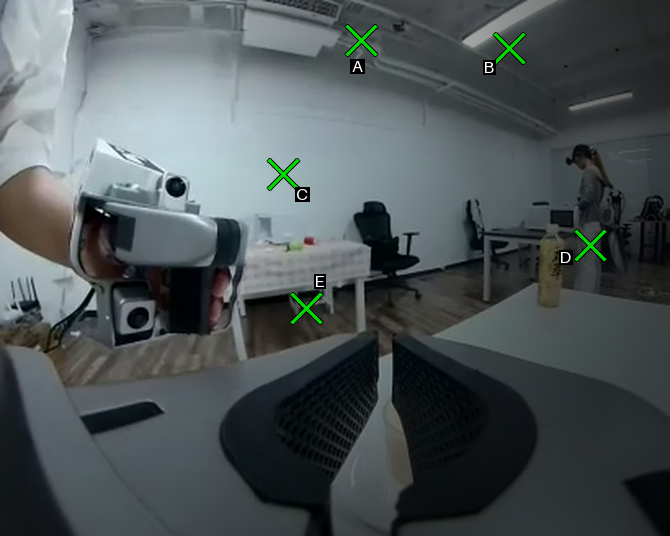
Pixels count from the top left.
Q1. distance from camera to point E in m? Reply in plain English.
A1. Its depth is about 2.48 meters.

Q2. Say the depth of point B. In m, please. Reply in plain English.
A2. The depth is 1.97 meters.

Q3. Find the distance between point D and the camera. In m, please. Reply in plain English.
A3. 1.29 meters or so.

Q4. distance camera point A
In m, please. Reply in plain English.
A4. 1.74 meters from the camera.

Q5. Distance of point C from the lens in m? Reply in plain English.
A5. The depth is 2.35 meters.

